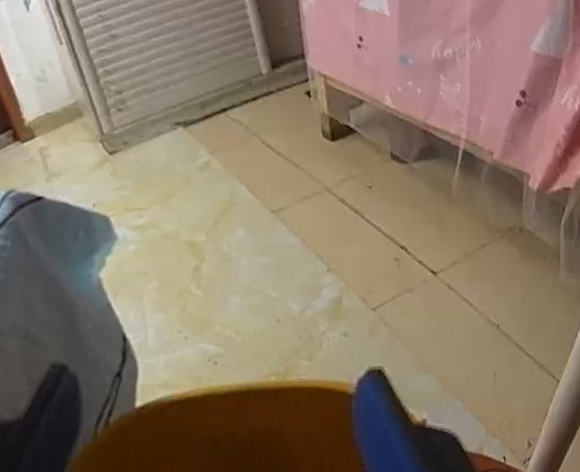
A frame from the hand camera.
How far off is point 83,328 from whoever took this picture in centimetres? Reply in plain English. The camera sees point 83,328 at a depth of 34.3 centimetres.
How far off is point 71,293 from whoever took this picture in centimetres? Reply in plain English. The camera sees point 71,293 at a depth of 34.8 centimetres.
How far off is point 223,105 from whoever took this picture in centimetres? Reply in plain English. The camera sees point 223,105 at a depth of 221.8 centimetres.
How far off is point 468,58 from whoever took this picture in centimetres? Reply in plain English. The camera sees point 468,58 at a depth of 116.6 centimetres.
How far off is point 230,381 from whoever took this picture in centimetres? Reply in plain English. The camera sees point 230,381 at a depth of 112.1 centimetres.
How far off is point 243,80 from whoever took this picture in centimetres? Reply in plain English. The camera sees point 243,80 at a depth of 223.0 centimetres.
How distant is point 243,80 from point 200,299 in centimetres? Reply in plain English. The actual distance between point 200,299 and point 243,80 is close to 120.1 centimetres.
